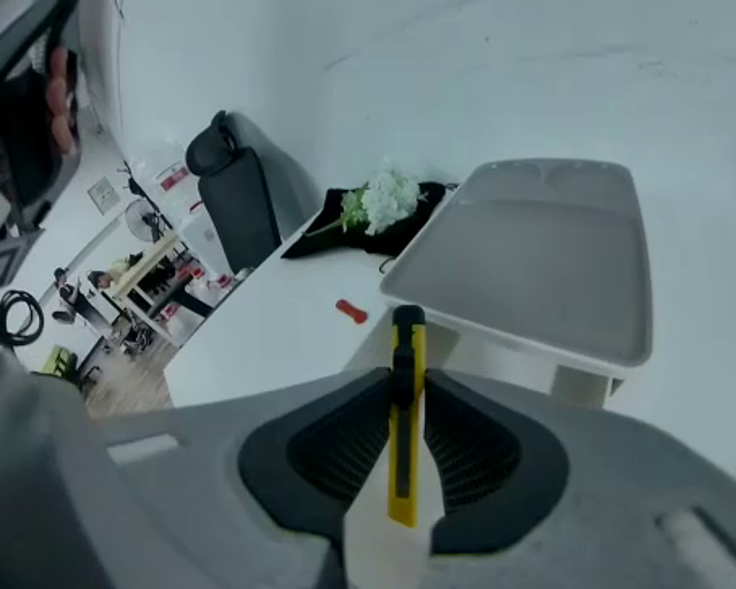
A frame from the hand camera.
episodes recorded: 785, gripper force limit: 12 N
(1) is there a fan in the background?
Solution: Yes, there is.
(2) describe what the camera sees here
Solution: A gripper with black ribbed fingers is over a white work area with a grey tray, some white flowers on black cloth and a small red object, with a cluttered room in the background.
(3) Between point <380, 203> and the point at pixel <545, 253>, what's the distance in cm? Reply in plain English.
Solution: The straight-line distance between point <380, 203> and the point at pixel <545, 253> is 25.6 cm.
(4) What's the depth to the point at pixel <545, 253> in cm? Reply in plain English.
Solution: Judging by eye, the point at pixel <545, 253> is 15.8 cm from the camera.
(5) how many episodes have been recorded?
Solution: 785 episodes have been recorded.
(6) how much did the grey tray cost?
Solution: The photo doesn't show what the tray cost.
